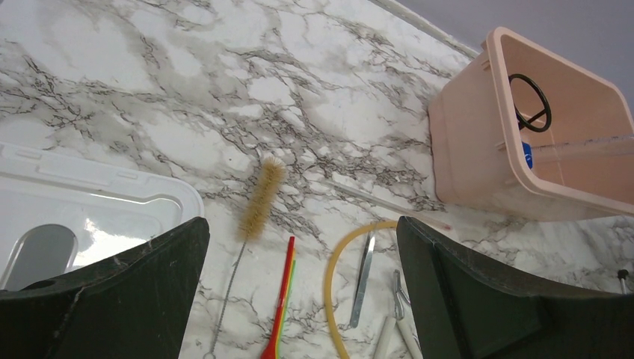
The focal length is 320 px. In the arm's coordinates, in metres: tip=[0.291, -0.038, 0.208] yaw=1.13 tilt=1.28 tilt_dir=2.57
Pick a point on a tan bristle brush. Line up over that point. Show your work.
Tan bristle brush: at (256, 213)
Spot straight below the gripper: (228, 271)
Error right in the image ≈ 0.021 m
Error up in the image ≈ 0.057 m
Image right, in the arm's axes = (cos(yaw), sin(yaw)) = (cos(1.13), sin(1.13)) = (0.427, 0.904)
Image up, in the arm's axes = (-sin(yaw), cos(yaw)) = (-0.904, 0.427)
Move = error right × image right + error up × image up = 0.021 × (0.427, 0.904) + 0.057 × (-0.904, 0.427) = (-0.043, 0.043) m
Target = tip + move = (0.291, -0.038) + (-0.043, 0.043) = (0.248, 0.005) m
Distance to move = √((-0.043)² + 0.043²) = 0.061 m
Lined up to begin with (within 0.02 m)? 0.061 ≥ 0.02, so no
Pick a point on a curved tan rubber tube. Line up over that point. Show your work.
Curved tan rubber tube: at (348, 239)
Spot straight below the gripper: (228, 271)
Error right in the image ≈ 0.133 m
Error up in the image ≈ 0.042 m
Image right, in the arm's axes = (cos(yaw), sin(yaw)) = (cos(1.13), sin(1.13)) = (0.427, 0.904)
Image up, in the arm's axes = (-sin(yaw), cos(yaw)) = (-0.904, 0.427)
Move = error right × image right + error up × image up = 0.133 × (0.427, 0.904) + 0.042 × (-0.904, 0.427) = (0.019, 0.138) m
Target = tip + move = (0.291, -0.038) + (0.019, 0.138) = (0.310, 0.100) m
Distance to move = √(0.019² + 0.138²) = 0.139 m
Lined up to begin with (within 0.02 m)? 0.139 ≥ 0.02, so no
